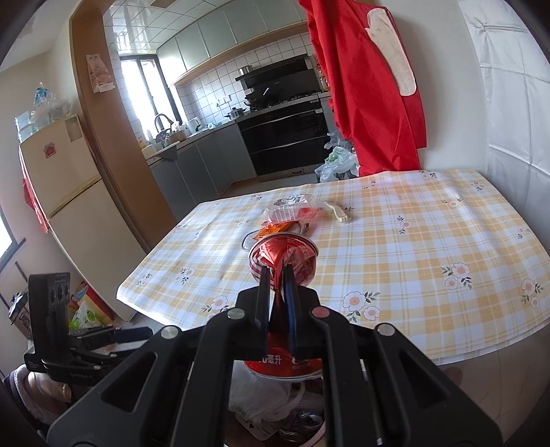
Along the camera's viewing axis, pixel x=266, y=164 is 227.8 centimeters out.
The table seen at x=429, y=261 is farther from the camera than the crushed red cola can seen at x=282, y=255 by 18.1 centimeters.
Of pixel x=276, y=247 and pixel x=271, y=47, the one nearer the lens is pixel x=276, y=247.
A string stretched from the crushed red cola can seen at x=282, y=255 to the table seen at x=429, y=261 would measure 34.0 centimeters.
